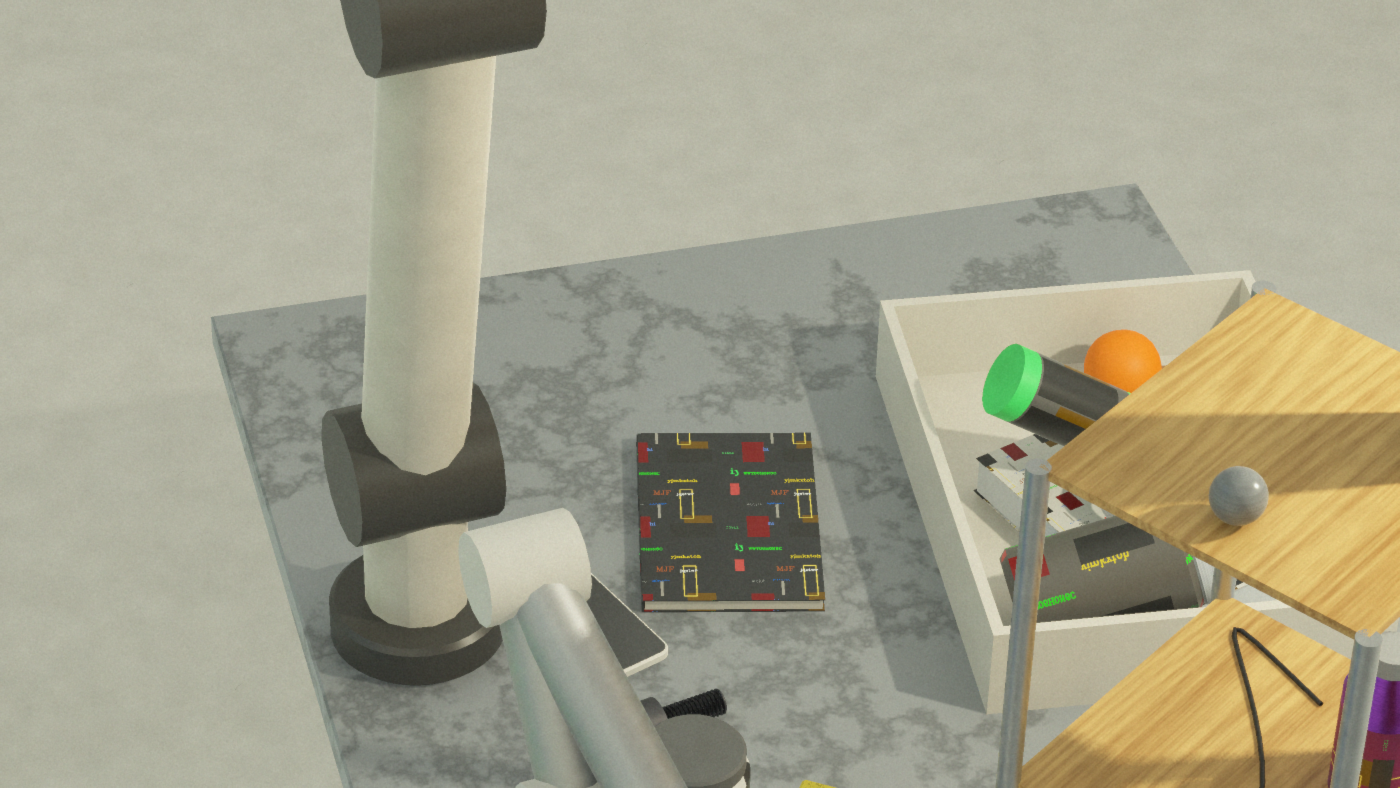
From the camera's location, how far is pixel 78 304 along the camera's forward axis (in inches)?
176.27

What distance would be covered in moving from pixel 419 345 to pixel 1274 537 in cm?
67.4

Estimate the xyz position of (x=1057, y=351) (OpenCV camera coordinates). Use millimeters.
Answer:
(285, -34, 3122)

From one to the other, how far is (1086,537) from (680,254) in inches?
22.41

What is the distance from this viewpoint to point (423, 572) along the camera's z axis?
2785mm

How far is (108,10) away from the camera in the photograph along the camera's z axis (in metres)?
4.969

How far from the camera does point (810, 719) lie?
2800 millimetres

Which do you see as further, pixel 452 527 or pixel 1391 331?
pixel 1391 331

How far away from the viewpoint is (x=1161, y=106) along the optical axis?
4847 millimetres

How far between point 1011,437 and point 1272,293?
0.691 meters

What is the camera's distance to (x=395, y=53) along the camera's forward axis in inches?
94.13

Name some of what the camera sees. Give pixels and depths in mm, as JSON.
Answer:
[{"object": "book", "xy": [728, 523], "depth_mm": 2952}]

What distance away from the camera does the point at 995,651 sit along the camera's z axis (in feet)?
9.093

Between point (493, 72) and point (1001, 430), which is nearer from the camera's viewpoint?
point (493, 72)

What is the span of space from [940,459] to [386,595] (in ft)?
1.409

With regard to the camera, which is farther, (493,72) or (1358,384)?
(493,72)

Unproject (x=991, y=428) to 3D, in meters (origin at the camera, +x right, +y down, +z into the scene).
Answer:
(0.228, 0.027, 3.064)

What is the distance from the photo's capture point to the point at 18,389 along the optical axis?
4351 mm
